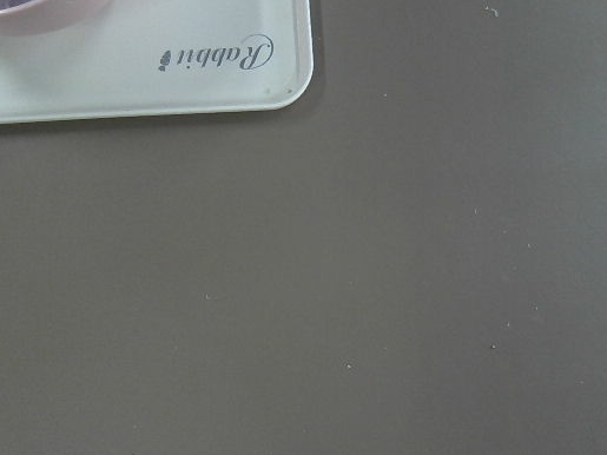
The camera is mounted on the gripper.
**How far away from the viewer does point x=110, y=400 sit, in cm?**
Maybe 39.9 cm.

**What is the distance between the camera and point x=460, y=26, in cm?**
Around 42.2 cm.

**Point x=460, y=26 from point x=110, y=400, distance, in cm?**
About 38.3 cm, straight-line.

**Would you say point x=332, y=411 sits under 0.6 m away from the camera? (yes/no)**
Yes

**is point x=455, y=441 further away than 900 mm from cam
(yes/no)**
No

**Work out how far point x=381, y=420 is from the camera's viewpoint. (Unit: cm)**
39.6 cm from the camera.

